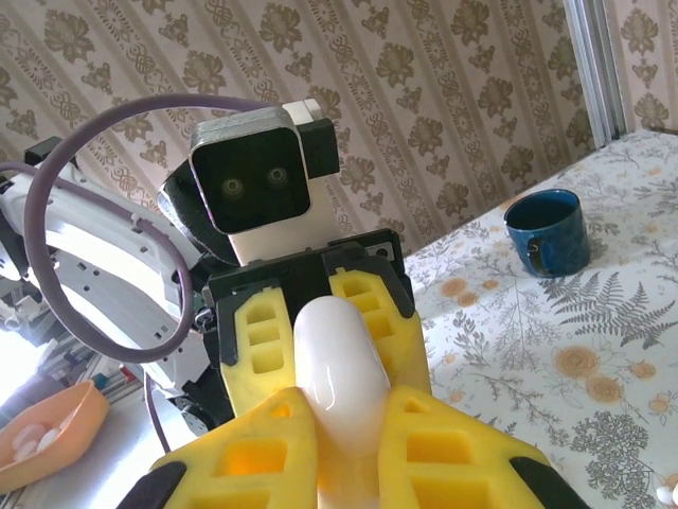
I'd like to know how much farther pixel (106, 105) is than pixel (100, 212) from where the camera is.
A: 444 millimetres
B: 311 millimetres
Answer: B
Estimate the camera's range to pixel (432, 85).
A: 716 millimetres
B: 2292 millimetres
C: 1281 millimetres
D: 4102 millimetres
Answer: A
Where along the depth axis is pixel (279, 443), counting from the camera?
A: 71 millimetres
B: 111 millimetres
Answer: A
